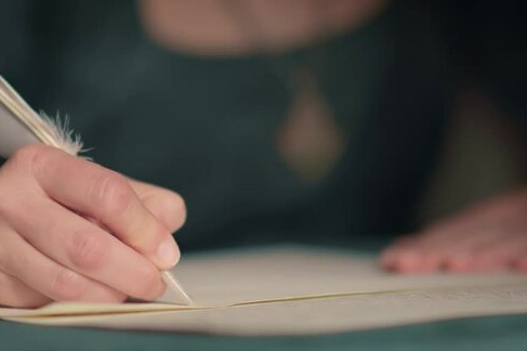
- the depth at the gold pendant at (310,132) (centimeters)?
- ~61.5 centimeters
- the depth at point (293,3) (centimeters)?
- ~63.5 centimeters
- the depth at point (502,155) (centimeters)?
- ~67.0 centimeters
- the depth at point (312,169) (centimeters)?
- ~61.5 centimeters
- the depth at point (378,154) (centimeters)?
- ~62.9 centimeters
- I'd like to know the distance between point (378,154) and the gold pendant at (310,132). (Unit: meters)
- ~0.044 meters
